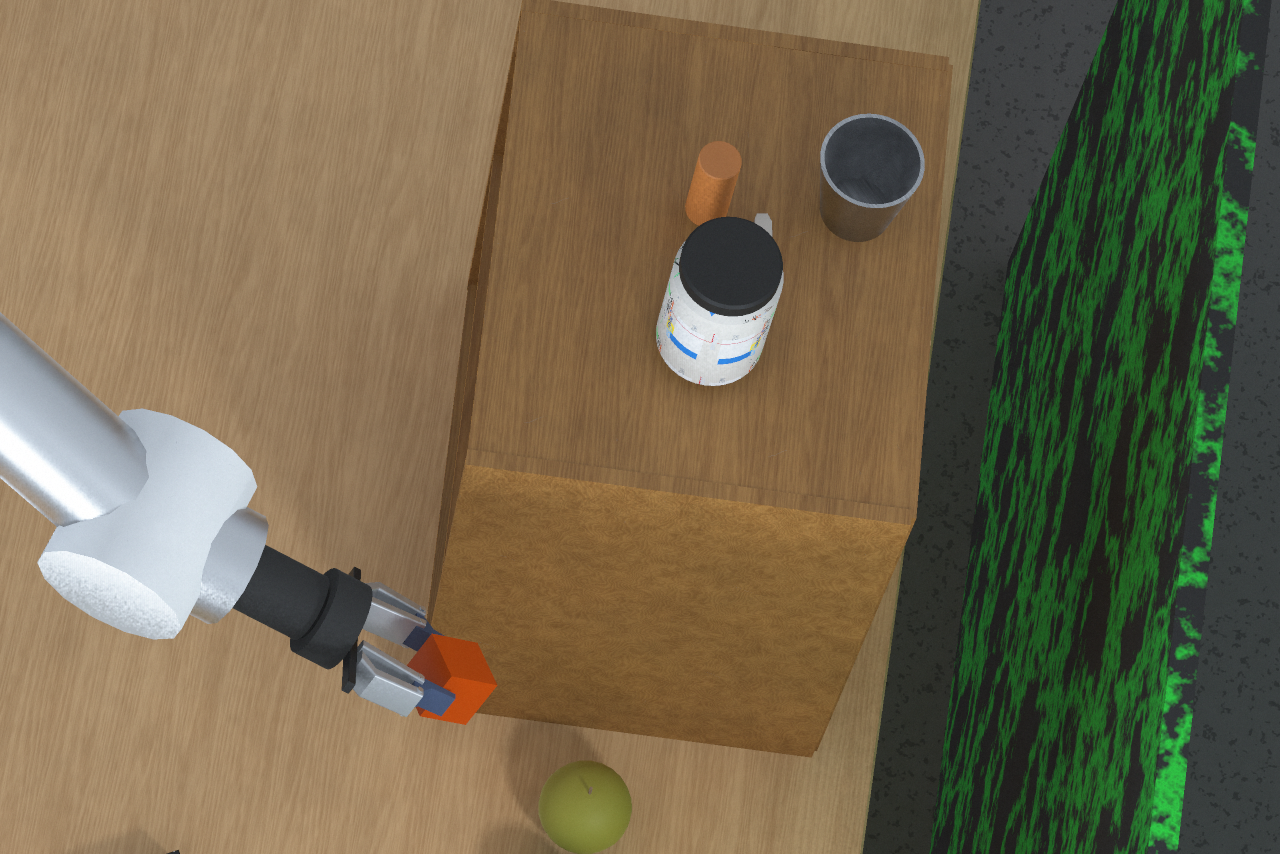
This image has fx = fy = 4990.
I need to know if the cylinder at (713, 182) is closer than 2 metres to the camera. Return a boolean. false
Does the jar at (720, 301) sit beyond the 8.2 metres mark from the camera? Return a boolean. false
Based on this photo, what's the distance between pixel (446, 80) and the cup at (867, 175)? 0.63 metres
